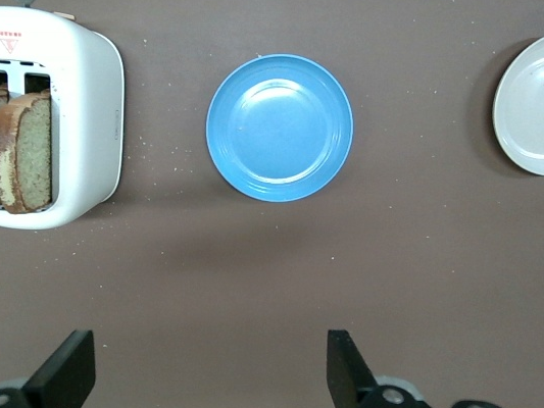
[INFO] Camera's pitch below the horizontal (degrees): 75
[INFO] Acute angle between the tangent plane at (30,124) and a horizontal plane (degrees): 87
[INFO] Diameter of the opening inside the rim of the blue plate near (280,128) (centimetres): 19
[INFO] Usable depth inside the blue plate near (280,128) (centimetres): 2
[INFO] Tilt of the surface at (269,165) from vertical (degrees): 87
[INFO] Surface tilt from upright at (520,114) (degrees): 88
